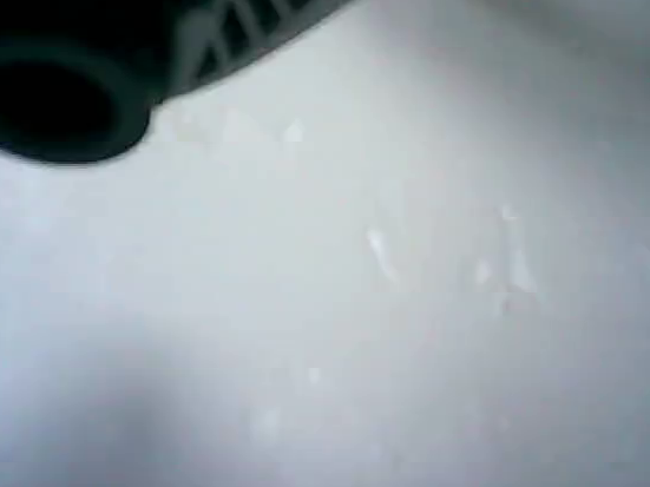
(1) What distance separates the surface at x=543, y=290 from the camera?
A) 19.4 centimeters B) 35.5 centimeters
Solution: A
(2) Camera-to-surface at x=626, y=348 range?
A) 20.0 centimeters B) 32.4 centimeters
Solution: A
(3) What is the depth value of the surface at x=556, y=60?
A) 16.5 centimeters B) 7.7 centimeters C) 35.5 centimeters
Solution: A
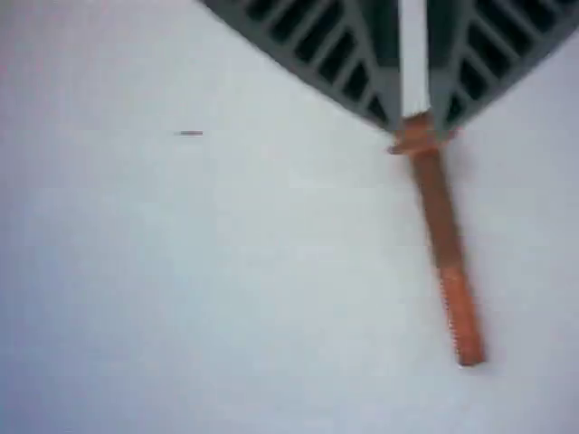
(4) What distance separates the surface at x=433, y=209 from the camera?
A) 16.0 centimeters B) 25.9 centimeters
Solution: B
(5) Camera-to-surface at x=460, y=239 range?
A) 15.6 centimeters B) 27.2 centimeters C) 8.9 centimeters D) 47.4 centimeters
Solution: B
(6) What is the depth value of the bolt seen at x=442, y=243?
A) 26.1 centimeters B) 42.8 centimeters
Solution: A
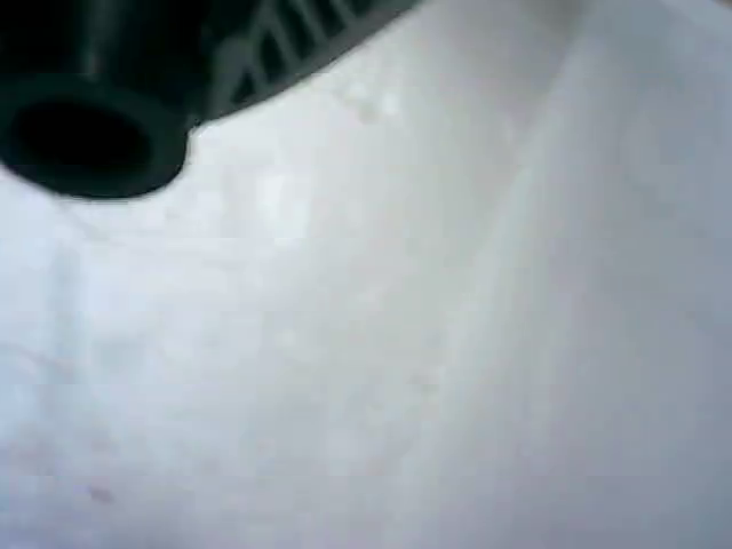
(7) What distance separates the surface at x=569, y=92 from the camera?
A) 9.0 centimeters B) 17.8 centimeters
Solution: B
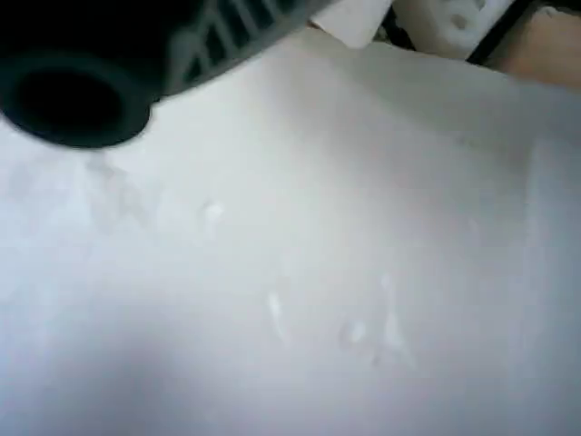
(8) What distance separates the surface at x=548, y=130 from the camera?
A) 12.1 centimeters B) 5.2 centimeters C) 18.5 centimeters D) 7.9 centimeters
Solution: C
